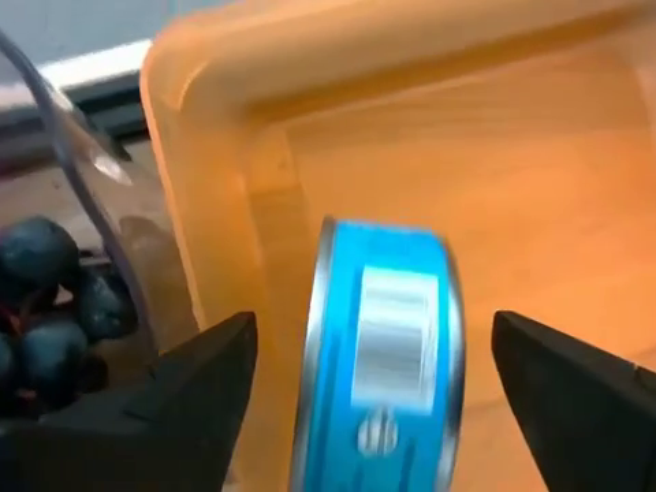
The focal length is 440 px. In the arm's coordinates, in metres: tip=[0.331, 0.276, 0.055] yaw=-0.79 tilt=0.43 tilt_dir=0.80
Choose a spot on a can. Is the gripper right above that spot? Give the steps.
Can: pixel (387, 358)
Spot straight below the gripper: (378, 327)
Error right in the picture ≈ 0.000 m
Error up in the picture ≈ -0.004 m
Picture right, in the arm's axes = (cos(yaw), sin(yaw)) = (cos(-0.79), sin(-0.79)) = (0.704, -0.710)
Picture up, in the arm's axes = (-sin(yaw), cos(yaw)) = (0.710, 0.704)
Move = error right × picture right + error up × picture up = 0.000 × (0.704, -0.710) + (-0.004) × (0.710, 0.704) = (-0.003, -0.003) m
New position = tip + move = (0.331, 0.276) + (-0.003, -0.003) = (0.328, 0.273) m
Length of the move = √((-0.003)² + (-0.003)²) = 0.004 m
Lined up (within 0.02 m)? 0.004 < 0.02, so yes
